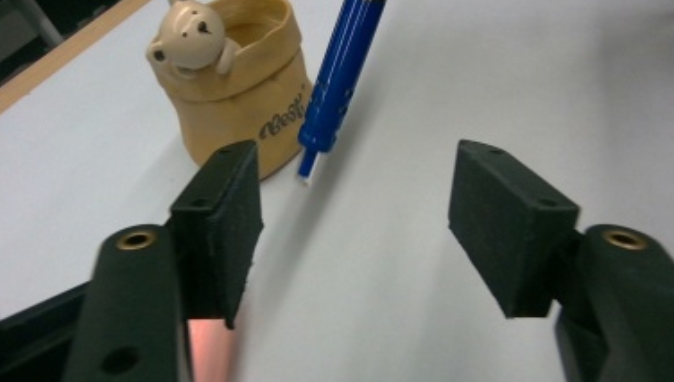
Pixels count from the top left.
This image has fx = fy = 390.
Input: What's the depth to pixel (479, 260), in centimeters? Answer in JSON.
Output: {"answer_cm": 9.9}
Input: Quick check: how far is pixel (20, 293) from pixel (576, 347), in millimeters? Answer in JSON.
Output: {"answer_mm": 256}
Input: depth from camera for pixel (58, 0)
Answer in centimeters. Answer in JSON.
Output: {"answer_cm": 192.8}
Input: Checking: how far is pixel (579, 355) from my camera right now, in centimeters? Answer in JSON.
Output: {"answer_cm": 7.1}
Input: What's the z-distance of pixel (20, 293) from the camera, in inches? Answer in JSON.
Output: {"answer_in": 8.1}
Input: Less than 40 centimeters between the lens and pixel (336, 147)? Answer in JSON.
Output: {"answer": true}
